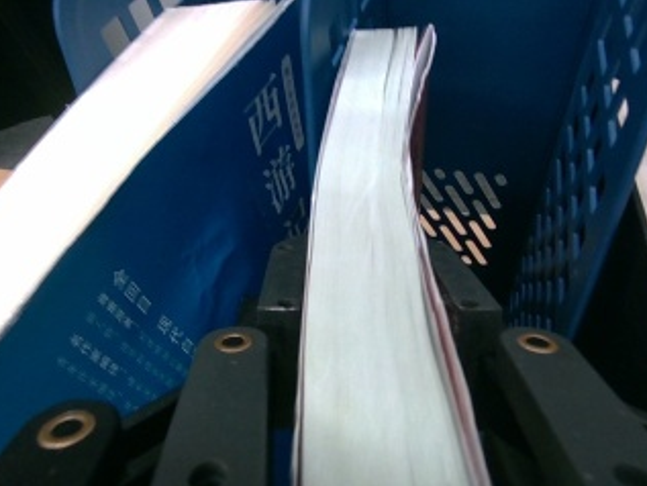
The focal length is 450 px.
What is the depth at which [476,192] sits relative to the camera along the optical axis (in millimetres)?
251

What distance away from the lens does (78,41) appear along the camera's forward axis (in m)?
0.14

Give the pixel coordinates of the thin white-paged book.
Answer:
(374, 305)

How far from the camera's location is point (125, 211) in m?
0.11

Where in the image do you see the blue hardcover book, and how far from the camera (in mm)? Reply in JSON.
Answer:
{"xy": [164, 266], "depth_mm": 132}

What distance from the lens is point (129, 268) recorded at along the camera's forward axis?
11.9 centimetres

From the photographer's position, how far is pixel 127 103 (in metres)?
0.14

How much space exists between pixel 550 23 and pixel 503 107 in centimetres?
4.1

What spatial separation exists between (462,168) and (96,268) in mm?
192

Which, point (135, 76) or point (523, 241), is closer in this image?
point (135, 76)

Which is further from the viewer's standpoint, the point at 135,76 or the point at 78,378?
the point at 135,76

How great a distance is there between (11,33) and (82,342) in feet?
4.80

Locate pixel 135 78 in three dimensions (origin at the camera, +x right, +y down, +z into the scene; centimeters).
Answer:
(-6.3, -5.5, 14.6)

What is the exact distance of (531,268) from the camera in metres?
0.22

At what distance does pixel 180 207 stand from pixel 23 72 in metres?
1.54

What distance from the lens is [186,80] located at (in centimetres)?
14.0

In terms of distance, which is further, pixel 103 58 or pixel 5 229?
pixel 103 58

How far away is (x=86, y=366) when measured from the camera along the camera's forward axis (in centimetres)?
10.8

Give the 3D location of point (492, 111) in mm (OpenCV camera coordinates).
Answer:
(79, -62, 208)
